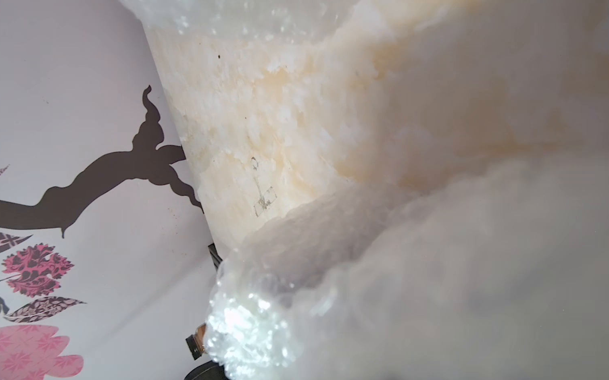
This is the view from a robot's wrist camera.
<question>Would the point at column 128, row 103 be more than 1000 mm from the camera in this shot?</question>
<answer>no</answer>
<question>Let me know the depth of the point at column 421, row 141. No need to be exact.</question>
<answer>roughly 12 cm</answer>
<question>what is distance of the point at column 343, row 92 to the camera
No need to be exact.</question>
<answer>roughly 15 cm</answer>
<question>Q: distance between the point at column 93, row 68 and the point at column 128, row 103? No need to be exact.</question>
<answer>roughly 6 cm</answer>
